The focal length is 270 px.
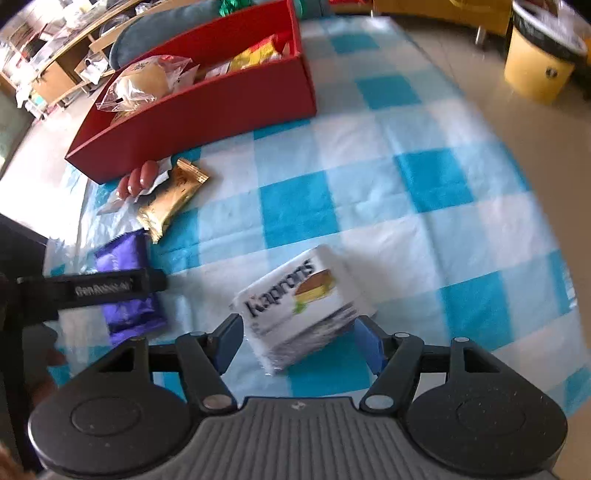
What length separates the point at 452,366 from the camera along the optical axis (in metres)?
0.07

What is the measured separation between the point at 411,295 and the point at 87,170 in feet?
1.18

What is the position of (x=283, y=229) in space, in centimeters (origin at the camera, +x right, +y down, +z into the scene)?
(-1.1, -2.0, 20.3)

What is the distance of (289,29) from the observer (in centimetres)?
26.9

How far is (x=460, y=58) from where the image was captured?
1.929ft

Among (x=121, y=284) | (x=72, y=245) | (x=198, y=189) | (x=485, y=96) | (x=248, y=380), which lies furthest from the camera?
(x=485, y=96)

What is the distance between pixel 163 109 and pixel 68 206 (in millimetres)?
246

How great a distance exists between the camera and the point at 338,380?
0.552 ft

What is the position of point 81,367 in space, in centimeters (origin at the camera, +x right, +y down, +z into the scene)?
(-24.2, 12.4, 21.7)

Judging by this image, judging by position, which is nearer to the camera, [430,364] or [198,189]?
[430,364]

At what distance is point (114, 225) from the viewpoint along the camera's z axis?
25.1cm

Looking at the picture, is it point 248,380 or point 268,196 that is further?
point 268,196

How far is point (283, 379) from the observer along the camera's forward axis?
0.17 metres

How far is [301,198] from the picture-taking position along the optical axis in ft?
0.68

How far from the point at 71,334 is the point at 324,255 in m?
0.30

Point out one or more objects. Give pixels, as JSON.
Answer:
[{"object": "yellow bin", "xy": [532, 70]}]

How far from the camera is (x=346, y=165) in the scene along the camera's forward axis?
8.16 inches

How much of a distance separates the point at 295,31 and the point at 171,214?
19.9cm
